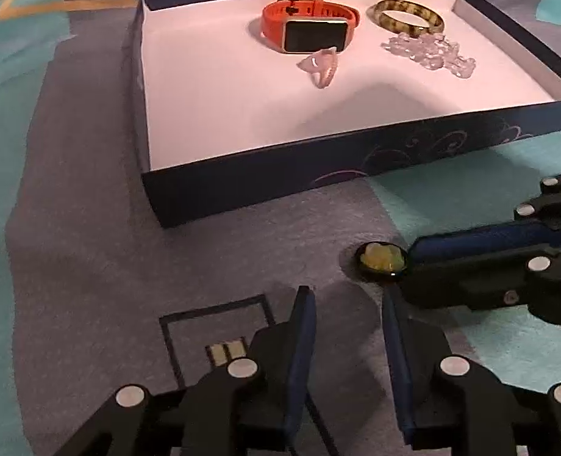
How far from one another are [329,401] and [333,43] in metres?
0.21

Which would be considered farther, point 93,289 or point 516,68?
point 516,68

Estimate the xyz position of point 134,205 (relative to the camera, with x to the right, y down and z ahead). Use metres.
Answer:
(-0.064, -0.009, 0.155)

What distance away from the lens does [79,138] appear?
0.18 metres

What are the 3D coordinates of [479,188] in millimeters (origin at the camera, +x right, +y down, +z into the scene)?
(99, -19, 168)

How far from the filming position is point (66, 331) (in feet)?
0.40

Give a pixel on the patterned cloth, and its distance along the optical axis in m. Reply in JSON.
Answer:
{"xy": [58, 271], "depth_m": 0.134}

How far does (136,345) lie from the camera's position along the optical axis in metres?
0.12

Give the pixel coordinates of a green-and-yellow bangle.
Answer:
[406, 15]

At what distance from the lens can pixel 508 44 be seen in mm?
253

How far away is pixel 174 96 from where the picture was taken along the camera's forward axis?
0.20 meters

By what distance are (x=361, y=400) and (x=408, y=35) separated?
246 millimetres

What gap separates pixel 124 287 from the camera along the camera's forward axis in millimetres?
133

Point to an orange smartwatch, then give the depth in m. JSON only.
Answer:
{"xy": [308, 24], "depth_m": 0.208}

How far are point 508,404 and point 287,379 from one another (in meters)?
0.05

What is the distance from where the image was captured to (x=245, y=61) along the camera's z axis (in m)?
0.22

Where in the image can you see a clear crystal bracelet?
[433,52]

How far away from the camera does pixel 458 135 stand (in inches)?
6.48

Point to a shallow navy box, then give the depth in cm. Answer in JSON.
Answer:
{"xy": [345, 168], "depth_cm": 15.7}

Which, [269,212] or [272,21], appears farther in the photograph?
[272,21]

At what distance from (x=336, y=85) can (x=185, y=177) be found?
120 mm

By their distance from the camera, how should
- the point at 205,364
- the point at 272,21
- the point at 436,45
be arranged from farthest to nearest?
the point at 436,45 → the point at 272,21 → the point at 205,364
